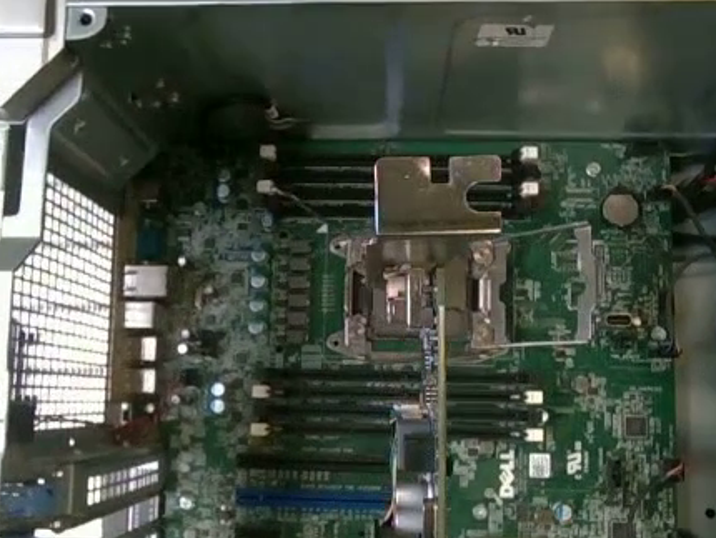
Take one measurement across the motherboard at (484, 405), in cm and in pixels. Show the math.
True size ≈ 28.8 cm
Opposite edges: (162, 408), (673, 404)
Size in the image = √((673 − 162)² + (408 − 404)²) = 511 px
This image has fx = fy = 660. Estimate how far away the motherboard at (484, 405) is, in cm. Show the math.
Depth = focal length × true size ÷ size in the image = 660 × 28.8 ÷ 511 = 37.2 cm
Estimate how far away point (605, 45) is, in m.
0.277
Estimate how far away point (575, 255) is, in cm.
37.3
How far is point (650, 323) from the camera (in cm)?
36.6
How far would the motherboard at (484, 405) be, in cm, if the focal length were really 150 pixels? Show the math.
Depth = focal length × true size ÷ size in the image = 150 × 28.8 ÷ 511 = 8.5 cm
